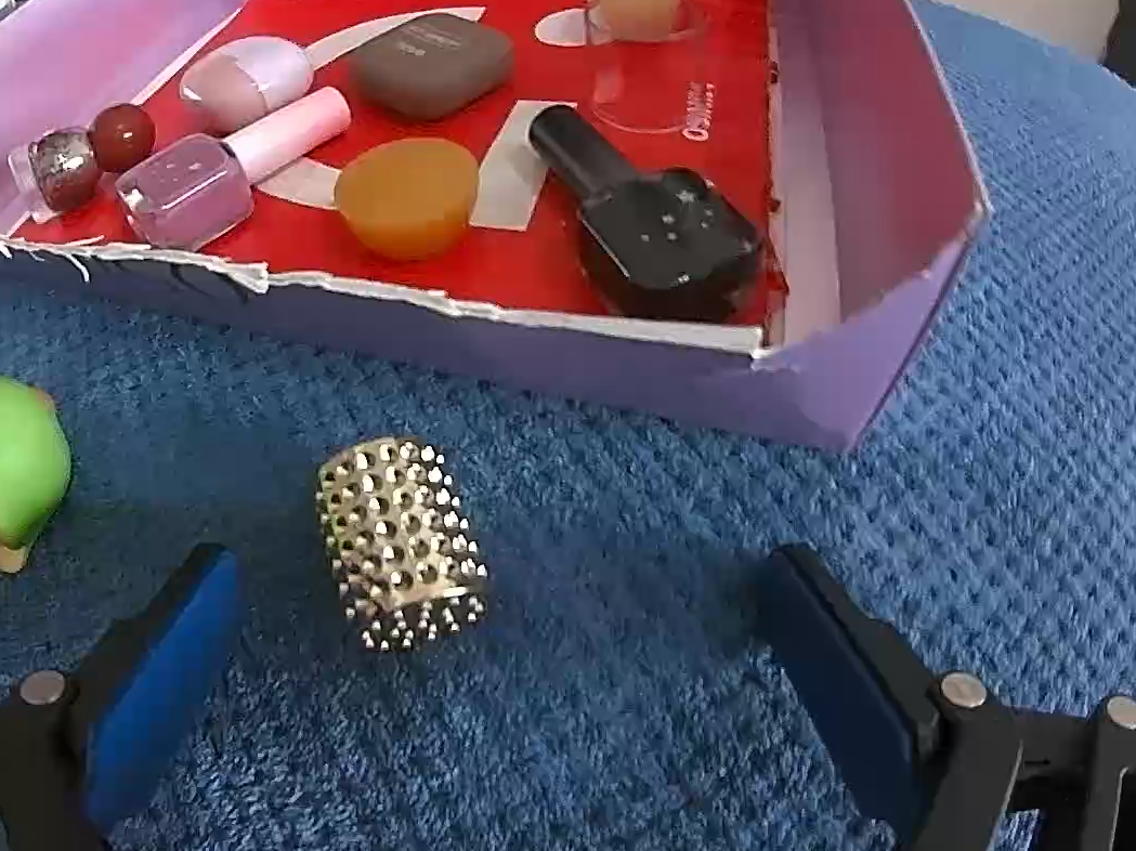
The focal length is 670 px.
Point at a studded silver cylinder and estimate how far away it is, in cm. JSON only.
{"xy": [402, 546], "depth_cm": 10.3}
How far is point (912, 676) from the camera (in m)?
0.07
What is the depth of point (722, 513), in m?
0.12
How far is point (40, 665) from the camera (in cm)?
11.0
